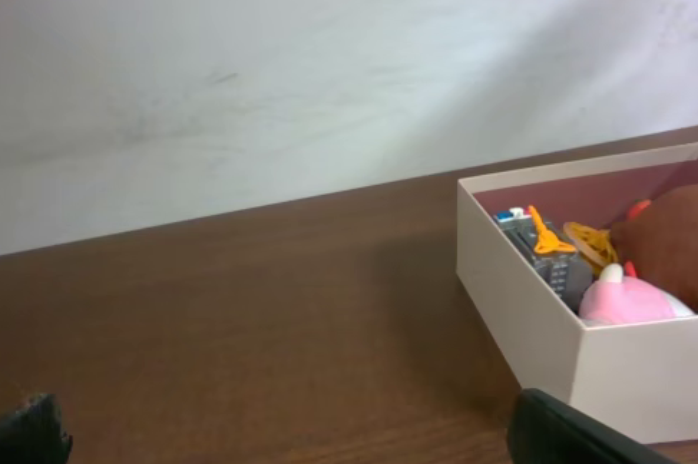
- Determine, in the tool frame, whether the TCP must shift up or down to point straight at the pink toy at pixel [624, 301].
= down
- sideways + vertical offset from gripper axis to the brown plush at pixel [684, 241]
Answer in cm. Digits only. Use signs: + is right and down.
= +25.6, +5.4
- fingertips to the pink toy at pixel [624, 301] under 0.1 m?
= No.
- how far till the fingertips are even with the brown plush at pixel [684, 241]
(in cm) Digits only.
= 20.2
